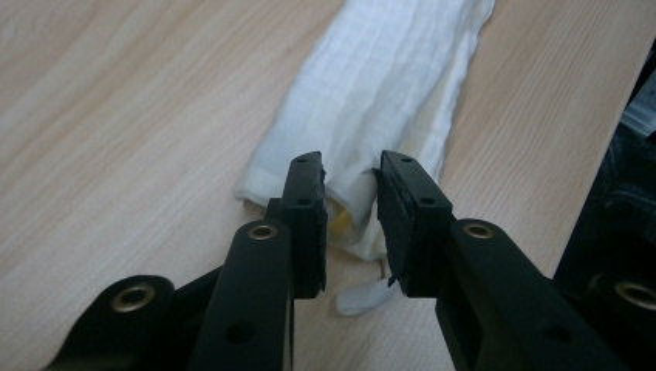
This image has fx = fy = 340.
Please tell me the depth of the surface at (x=140, y=53) as seen from the camera. In mm, please. Reply in plain English.
The surface at (x=140, y=53) sits about 171 mm away.
Please tell me the depth of the surface at (x=350, y=135) as seen from the camera. In mm, please. Reply in plain English.
The surface at (x=350, y=135) sits about 132 mm away.
Please tell me the depth of the surface at (x=498, y=175) as seen from the camera. In mm, please. Reply in plain English.
The surface at (x=498, y=175) sits about 155 mm away.
Please tell me the depth of the surface at (x=443, y=127) as seen from the camera. In mm, please. Reply in plain English.
The surface at (x=443, y=127) sits about 155 mm away.
Please tell me the depth of the surface at (x=420, y=345) as seen from the camera. In mm, please. Reply in plain English.
The surface at (x=420, y=345) sits about 125 mm away.
Please tell me the depth of the surface at (x=430, y=316) as seen from the camera. In mm, please. Reply in plain English.
The surface at (x=430, y=316) sits about 129 mm away.
The surface at (x=420, y=345) and the surface at (x=430, y=316): distance? In mm, please. Reply in plain English.
Somewhere around 12 mm.
In this picture, how far from the camera is the surface at (x=443, y=215)? In mm, please. Reply in plain English.
Roughly 76 mm from the viewpoint.
